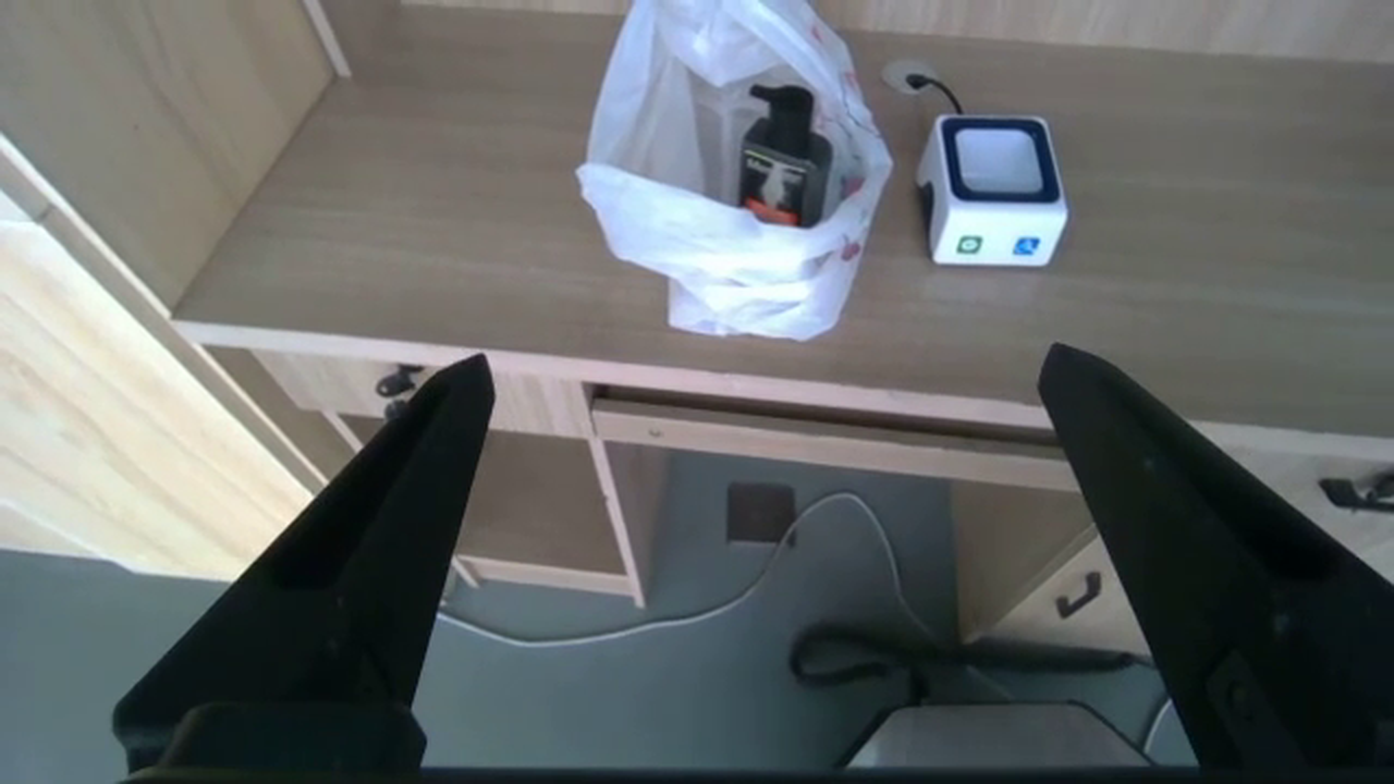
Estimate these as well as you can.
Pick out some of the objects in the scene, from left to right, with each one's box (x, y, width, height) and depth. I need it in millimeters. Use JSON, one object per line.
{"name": "white plastic bag", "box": [577, 0, 314, 340], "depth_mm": 627}
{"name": "black strap", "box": [788, 625, 364, 81], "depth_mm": 1117}

